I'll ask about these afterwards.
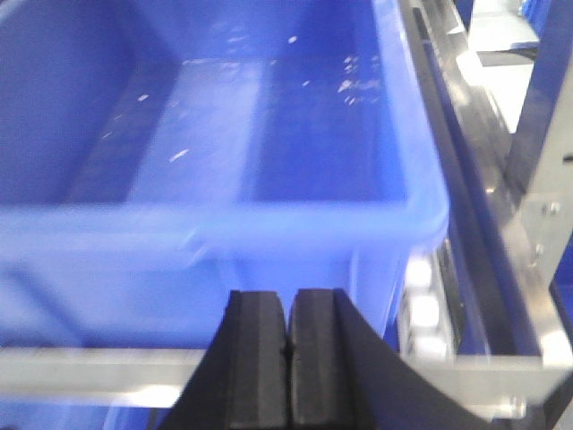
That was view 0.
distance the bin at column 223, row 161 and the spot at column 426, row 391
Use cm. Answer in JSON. {"estimate_cm": 43.0}
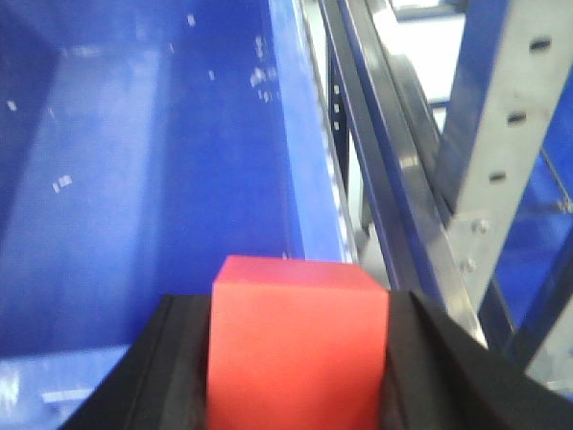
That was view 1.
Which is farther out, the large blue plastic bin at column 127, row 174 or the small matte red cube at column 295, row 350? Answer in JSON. {"estimate": "large blue plastic bin"}
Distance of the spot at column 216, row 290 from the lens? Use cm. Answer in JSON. {"estimate_cm": 8.9}
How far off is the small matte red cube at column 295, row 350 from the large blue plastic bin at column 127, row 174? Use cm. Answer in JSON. {"estimate_cm": 39.3}
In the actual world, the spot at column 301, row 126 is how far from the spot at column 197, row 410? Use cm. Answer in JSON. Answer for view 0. {"estimate_cm": 46.3}
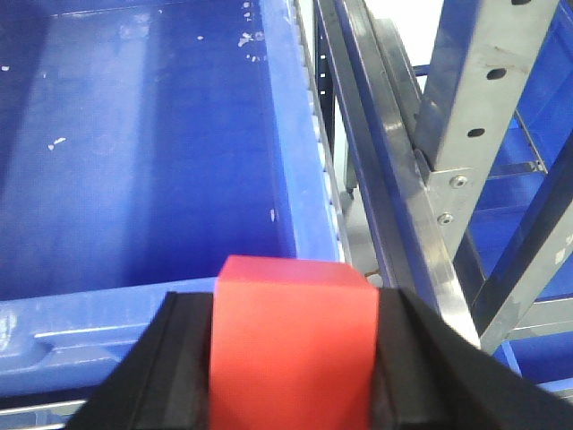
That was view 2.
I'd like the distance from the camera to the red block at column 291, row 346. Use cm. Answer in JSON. {"estimate_cm": 9.0}
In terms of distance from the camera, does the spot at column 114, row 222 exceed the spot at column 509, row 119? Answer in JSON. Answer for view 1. {"estimate": true}
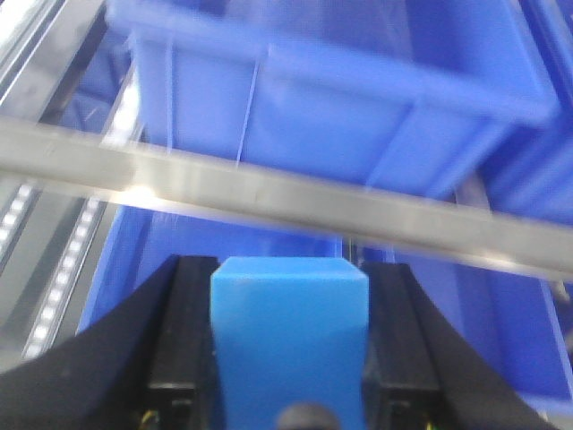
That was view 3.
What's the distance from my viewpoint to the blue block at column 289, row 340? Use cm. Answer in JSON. {"estimate_cm": 9.7}
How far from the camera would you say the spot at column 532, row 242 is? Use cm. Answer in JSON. {"estimate_cm": 49.6}
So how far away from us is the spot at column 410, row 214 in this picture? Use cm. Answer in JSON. {"estimate_cm": 47.4}
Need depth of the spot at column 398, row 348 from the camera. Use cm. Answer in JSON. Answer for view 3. {"estimate_cm": 8.3}
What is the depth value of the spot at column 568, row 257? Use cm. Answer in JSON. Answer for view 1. {"estimate_cm": 40.8}
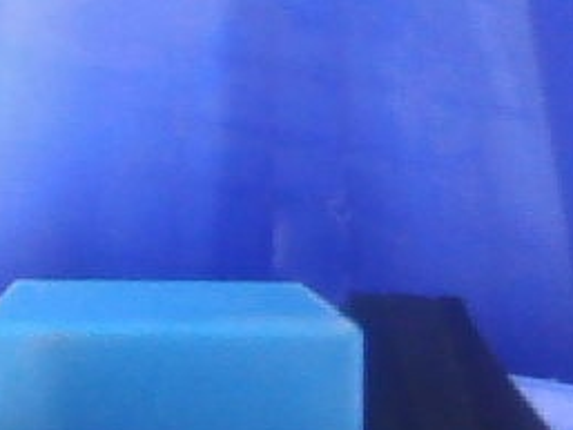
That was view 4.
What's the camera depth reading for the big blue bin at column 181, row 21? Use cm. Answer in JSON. {"estimate_cm": 43.3}
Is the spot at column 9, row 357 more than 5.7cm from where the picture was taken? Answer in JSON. {"estimate": true}
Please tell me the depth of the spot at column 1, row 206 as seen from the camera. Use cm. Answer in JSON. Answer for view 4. {"estimate_cm": 36.7}
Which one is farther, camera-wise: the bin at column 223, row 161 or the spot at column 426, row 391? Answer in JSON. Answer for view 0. {"estimate": "bin at column 223, row 161"}
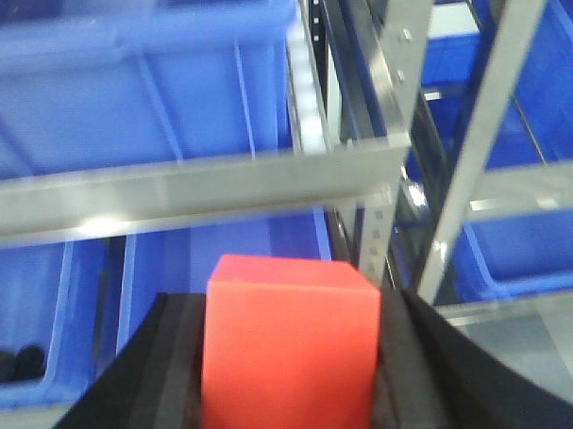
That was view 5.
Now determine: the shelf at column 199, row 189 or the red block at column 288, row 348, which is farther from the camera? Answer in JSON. {"estimate": "shelf"}
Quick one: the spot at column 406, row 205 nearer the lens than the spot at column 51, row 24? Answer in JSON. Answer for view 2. {"estimate": true}
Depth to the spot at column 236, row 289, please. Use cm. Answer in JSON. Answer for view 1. {"estimate_cm": 8.9}
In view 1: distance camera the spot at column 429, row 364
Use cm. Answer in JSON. {"estimate_cm": 9.0}
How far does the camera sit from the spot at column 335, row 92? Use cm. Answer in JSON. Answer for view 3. {"estimate_cm": 35.1}
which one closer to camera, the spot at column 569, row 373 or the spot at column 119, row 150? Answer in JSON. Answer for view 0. {"estimate": "spot at column 569, row 373"}
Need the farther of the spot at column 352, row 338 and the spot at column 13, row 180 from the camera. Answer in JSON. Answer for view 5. {"estimate": "spot at column 13, row 180"}
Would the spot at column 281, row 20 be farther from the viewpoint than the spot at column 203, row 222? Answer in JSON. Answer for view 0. {"estimate": true}
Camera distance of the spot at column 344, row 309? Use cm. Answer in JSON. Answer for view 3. {"estimate_cm": 9.8}
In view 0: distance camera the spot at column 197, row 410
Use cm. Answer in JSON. {"estimate_cm": 7.2}
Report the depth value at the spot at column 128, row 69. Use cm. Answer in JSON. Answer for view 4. {"estimate_cm": 41.3}
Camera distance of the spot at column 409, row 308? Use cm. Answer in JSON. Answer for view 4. {"estimate_cm": 11.0}
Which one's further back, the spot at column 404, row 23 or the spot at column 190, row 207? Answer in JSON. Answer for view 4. {"estimate": "spot at column 404, row 23"}
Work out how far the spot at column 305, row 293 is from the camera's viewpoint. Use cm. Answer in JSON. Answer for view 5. {"estimate_cm": 9.1}
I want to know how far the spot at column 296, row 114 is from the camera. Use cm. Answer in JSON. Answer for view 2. {"estimate_cm": 21.5}
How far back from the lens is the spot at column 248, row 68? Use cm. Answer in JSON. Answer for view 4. {"estimate_cm": 43.2}
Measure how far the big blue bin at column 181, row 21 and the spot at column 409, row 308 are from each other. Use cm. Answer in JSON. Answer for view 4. {"estimate_cm": 33.9}
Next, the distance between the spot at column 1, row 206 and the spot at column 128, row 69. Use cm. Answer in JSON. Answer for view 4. {"estimate_cm": 7.9}
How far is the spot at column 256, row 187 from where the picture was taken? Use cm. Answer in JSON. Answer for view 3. {"estimate_cm": 45.5}
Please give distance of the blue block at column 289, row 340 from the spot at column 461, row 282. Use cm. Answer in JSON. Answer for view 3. {"estimate_cm": 95.5}
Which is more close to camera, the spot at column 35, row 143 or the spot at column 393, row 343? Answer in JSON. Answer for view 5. {"estimate": "spot at column 393, row 343"}
